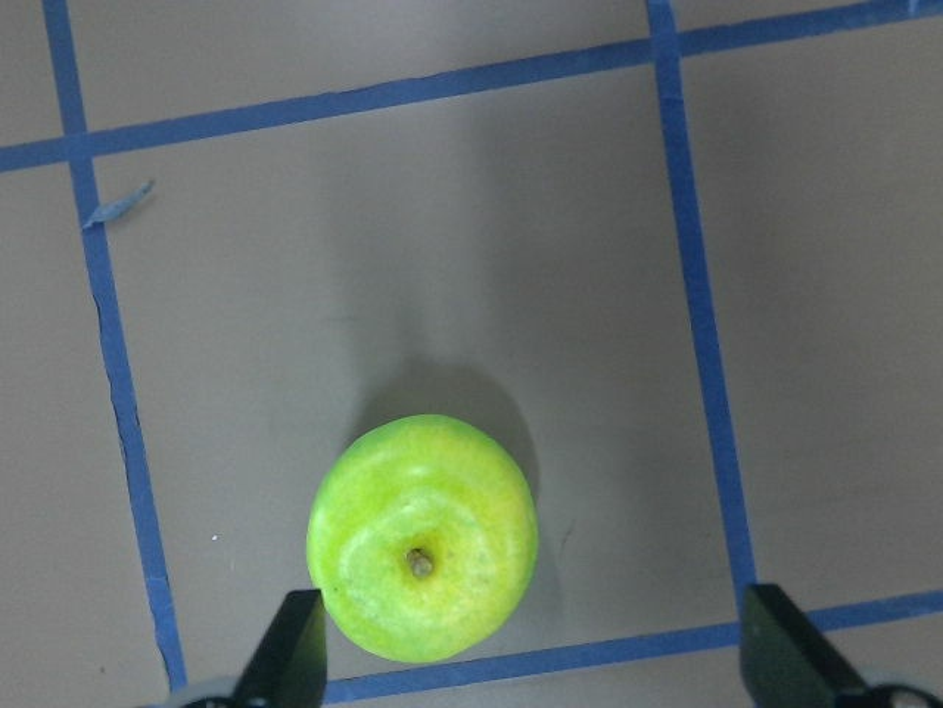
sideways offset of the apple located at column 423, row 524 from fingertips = 3 centimeters to the left
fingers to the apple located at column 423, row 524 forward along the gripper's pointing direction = 6 centimeters
